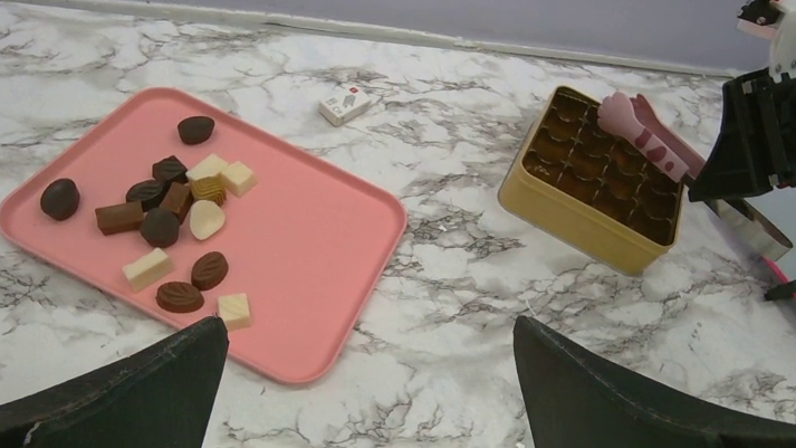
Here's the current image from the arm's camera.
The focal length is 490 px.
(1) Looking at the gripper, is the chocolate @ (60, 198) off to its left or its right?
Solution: left
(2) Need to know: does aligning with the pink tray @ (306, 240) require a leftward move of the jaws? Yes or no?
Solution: yes
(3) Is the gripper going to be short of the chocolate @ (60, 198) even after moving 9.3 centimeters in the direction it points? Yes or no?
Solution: yes
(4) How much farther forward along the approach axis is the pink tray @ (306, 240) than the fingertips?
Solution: about 23.1 centimeters
